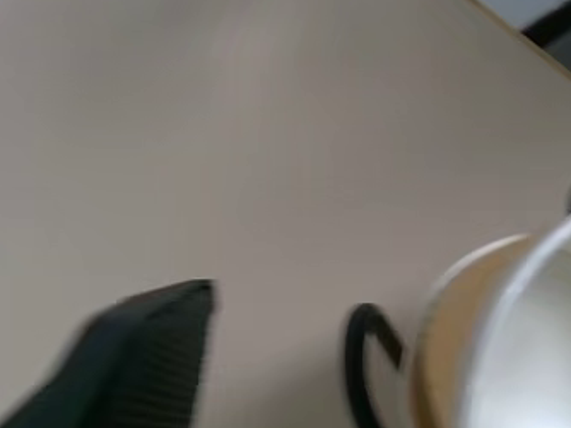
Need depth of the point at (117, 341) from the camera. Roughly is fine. 7 cm
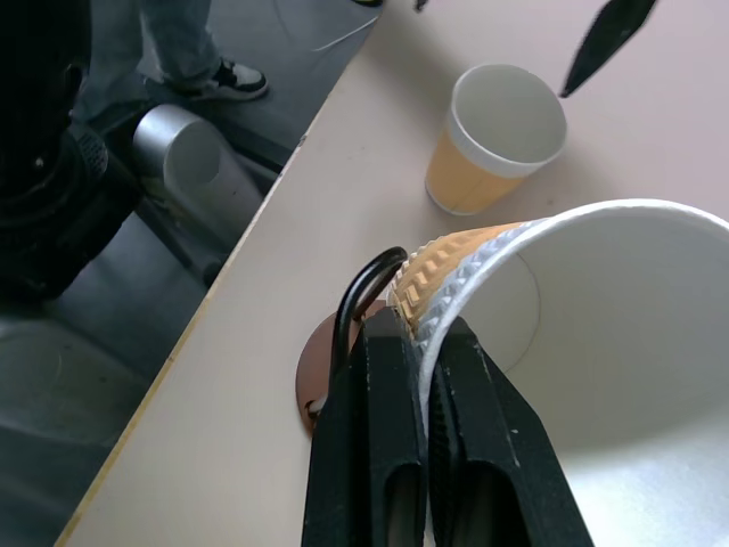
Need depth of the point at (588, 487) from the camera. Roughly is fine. 11 cm
